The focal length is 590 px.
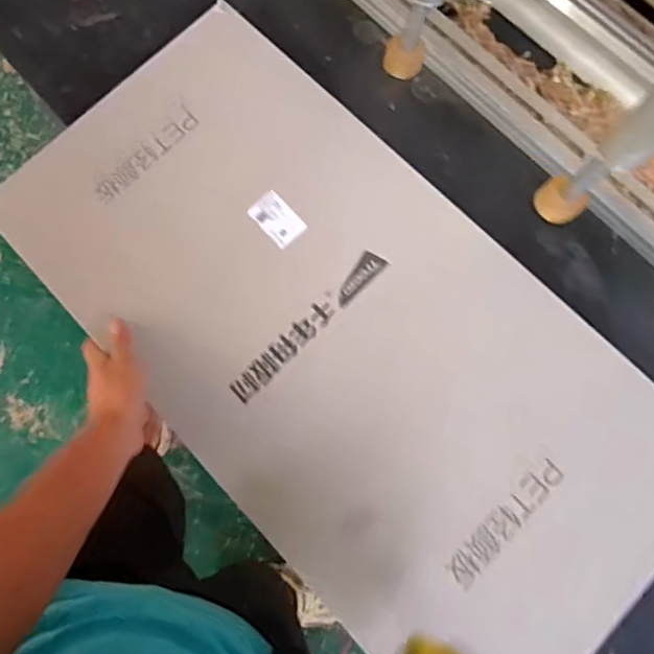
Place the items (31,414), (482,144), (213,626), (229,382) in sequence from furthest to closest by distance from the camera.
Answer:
1. (31,414)
2. (482,144)
3. (229,382)
4. (213,626)

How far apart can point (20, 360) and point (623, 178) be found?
1.320m

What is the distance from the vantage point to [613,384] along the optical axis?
2.091 ft

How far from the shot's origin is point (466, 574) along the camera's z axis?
24.26 inches

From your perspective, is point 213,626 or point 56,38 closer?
point 213,626

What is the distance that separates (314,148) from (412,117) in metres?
0.127

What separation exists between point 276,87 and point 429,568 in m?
0.543

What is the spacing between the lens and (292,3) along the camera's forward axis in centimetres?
70.6

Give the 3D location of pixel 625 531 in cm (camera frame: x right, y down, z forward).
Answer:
(28.2, 19.0, 63.5)

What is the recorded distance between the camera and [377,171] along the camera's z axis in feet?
2.194

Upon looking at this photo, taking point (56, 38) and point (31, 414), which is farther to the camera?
point (31, 414)

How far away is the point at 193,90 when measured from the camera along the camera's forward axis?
2.170ft

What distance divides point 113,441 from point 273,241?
0.860ft

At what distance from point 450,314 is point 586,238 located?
190 millimetres

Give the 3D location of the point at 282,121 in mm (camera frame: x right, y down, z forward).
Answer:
(-53, -245, 673)

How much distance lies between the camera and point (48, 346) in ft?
4.607

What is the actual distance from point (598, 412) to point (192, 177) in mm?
492

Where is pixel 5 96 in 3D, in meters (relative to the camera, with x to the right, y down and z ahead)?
(-0.879, -0.628, 1.459)

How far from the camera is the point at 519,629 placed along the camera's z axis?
0.609 meters

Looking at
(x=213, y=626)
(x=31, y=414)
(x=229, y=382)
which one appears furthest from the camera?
(x=31, y=414)

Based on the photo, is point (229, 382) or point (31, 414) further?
point (31, 414)

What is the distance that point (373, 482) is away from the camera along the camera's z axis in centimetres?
63.2

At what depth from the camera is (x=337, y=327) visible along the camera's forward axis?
64.2cm
